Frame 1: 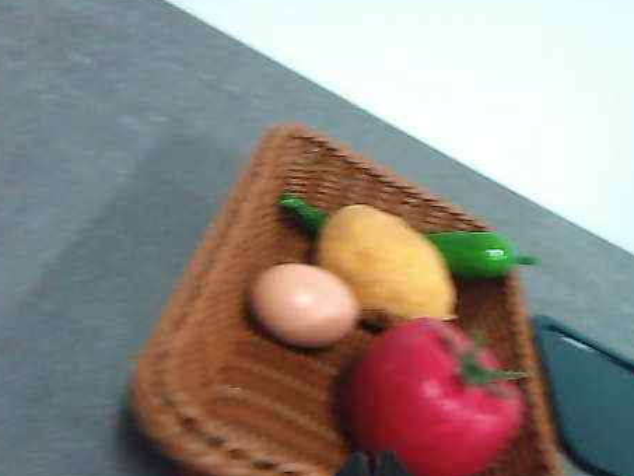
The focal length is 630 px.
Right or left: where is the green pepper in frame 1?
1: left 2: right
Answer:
2
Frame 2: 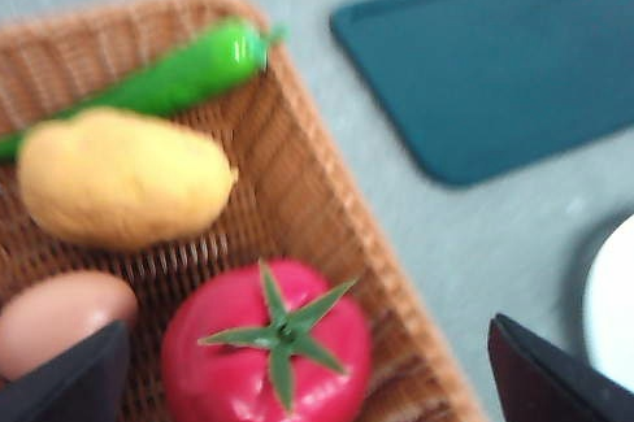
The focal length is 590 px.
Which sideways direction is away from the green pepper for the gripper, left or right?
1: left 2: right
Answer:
2
